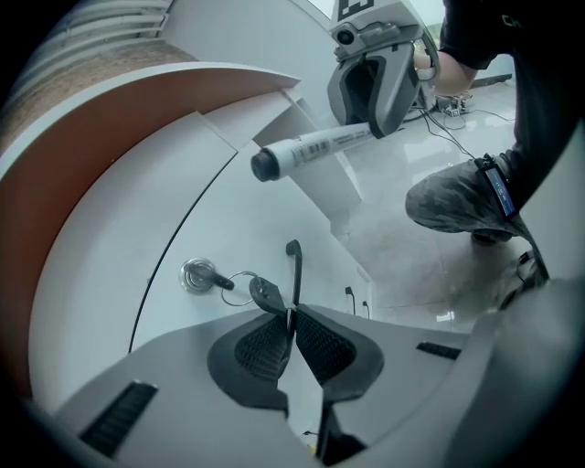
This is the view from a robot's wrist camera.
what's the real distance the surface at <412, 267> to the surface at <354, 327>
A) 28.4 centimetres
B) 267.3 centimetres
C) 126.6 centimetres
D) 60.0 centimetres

D

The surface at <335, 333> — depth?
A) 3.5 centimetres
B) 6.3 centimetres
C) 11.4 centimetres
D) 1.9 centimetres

B

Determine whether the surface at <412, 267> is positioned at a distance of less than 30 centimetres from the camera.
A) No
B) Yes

A

